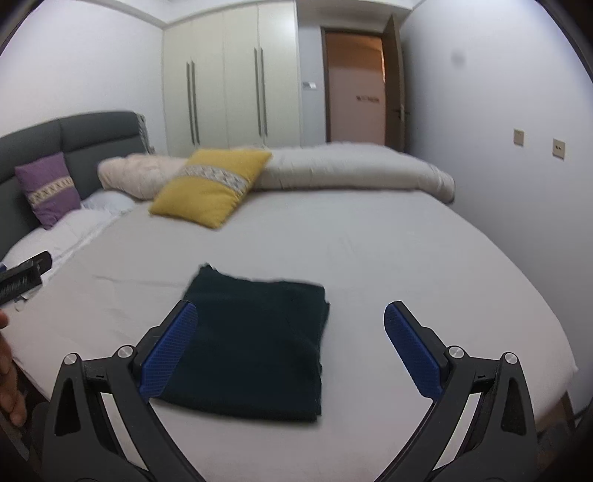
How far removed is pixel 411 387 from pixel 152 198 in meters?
1.279

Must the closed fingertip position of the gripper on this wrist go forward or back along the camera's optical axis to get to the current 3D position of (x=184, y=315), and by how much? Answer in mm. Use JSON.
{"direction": "back", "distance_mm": 30}

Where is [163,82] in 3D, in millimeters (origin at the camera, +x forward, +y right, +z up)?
(2043, -1560, 1945)

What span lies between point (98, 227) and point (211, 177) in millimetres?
626

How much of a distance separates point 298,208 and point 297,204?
3.8 cm

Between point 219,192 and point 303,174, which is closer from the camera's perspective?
point 219,192

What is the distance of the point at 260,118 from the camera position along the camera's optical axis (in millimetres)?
2306

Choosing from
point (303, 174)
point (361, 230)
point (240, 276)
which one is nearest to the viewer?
point (240, 276)

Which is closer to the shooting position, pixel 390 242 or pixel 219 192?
pixel 390 242

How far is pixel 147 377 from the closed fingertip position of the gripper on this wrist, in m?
0.089

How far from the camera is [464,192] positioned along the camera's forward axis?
1.333 m

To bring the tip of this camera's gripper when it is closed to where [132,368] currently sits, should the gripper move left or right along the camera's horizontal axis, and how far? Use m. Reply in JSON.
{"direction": "left", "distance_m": 0.059}

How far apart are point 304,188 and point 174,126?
2.310 metres

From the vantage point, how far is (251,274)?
0.510 m

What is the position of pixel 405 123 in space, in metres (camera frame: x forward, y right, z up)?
(2.056, 1.314, 1.265)

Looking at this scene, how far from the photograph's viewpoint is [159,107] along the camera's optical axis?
2116 millimetres

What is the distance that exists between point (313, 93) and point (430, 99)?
1.494 meters

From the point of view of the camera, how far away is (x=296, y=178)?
0.954 meters

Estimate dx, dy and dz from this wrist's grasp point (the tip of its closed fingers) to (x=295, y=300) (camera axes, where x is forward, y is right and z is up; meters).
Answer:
(0.248, 0.013, -0.073)

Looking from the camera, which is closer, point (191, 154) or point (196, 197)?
point (196, 197)

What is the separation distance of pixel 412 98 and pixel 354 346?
2570mm

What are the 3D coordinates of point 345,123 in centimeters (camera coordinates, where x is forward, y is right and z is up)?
(314.0, 90.9, 175.8)

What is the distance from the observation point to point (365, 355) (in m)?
0.297

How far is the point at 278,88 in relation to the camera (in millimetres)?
2127

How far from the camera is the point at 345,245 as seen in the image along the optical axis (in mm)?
585

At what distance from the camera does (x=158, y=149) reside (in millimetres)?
2231

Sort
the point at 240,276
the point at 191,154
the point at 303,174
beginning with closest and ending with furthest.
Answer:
the point at 240,276, the point at 303,174, the point at 191,154
